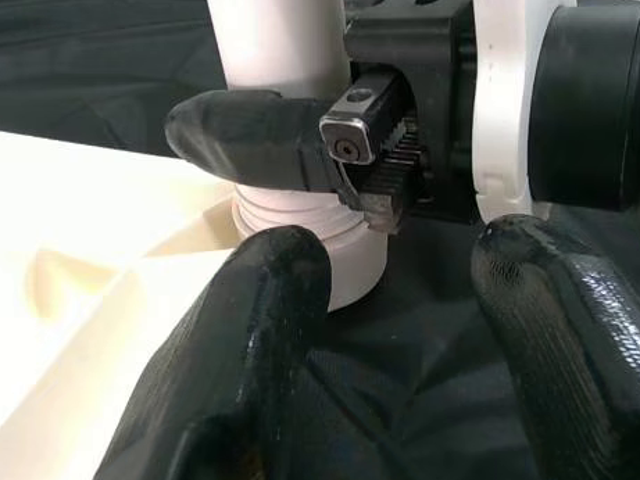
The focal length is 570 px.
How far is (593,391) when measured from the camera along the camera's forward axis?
0.197 ft

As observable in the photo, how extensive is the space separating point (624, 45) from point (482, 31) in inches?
1.04

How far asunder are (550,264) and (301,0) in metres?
0.10

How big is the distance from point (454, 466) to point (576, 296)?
0.381ft

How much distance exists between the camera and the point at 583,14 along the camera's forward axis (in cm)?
10.6

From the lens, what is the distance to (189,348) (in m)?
0.07

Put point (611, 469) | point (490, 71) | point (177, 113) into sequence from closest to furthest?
1. point (611, 469)
2. point (490, 71)
3. point (177, 113)

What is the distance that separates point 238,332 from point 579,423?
4.0cm

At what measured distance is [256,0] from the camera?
14.2 centimetres

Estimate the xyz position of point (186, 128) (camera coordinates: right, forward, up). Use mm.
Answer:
(-36, 156, 31)

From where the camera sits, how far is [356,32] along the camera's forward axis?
4.81 inches

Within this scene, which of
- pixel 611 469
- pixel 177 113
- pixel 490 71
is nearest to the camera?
pixel 611 469

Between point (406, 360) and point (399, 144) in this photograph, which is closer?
point (399, 144)

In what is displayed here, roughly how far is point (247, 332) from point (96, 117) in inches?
12.48

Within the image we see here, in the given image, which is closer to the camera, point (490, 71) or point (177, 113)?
point (490, 71)

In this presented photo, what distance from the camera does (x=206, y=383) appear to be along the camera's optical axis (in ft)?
0.20

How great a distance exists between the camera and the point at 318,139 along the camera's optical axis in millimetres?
127

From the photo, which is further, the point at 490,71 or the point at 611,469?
the point at 490,71

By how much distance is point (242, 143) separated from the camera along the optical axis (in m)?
0.14

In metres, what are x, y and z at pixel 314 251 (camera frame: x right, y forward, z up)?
(-0.001, 0.091, -0.002)

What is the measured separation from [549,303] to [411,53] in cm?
6.5

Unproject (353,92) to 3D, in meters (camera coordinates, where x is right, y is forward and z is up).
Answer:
(0.007, 0.122, 0.032)

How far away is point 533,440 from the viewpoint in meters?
0.08
